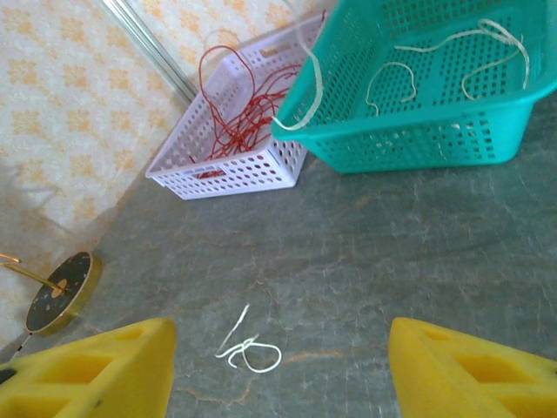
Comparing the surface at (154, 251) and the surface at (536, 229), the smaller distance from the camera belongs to the surface at (536, 229).
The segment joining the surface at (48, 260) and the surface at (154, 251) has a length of 30.9 centimetres.
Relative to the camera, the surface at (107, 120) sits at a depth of 77.3 centimetres.
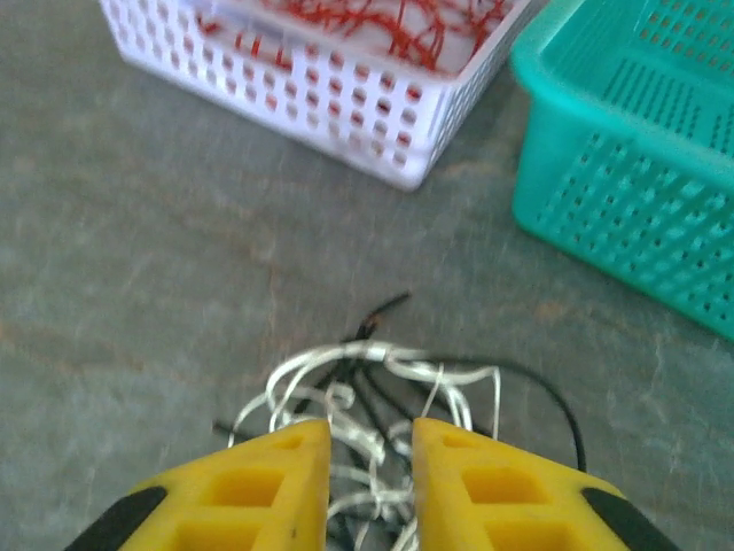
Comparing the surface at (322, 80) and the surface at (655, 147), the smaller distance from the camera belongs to the surface at (655, 147).
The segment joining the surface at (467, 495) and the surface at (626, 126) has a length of 15.7 centimetres.
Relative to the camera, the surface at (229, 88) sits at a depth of 28.4 centimetres.
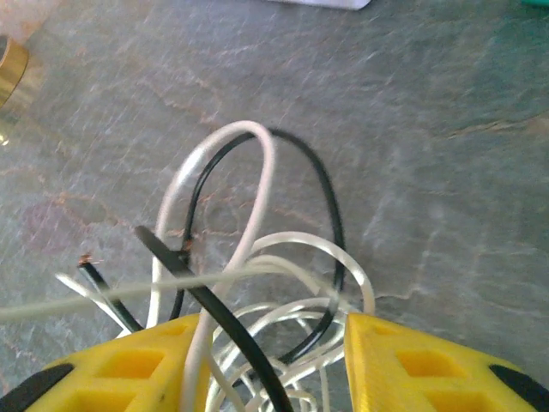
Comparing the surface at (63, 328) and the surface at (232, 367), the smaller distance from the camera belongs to the surface at (232, 367).
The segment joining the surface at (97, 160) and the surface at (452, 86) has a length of 21.7 centimetres.
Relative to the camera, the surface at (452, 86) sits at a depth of 13.3 centimetres.
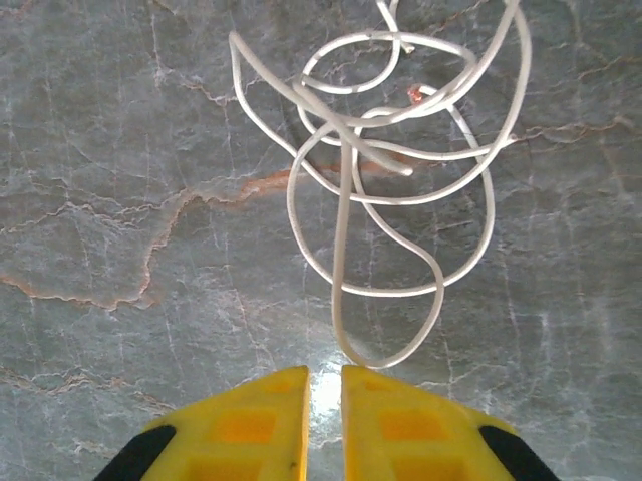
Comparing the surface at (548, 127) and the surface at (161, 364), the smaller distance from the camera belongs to the surface at (548, 127).
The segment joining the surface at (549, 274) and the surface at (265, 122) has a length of 9.0 centimetres.
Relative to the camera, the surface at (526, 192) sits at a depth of 10.0 centimetres.
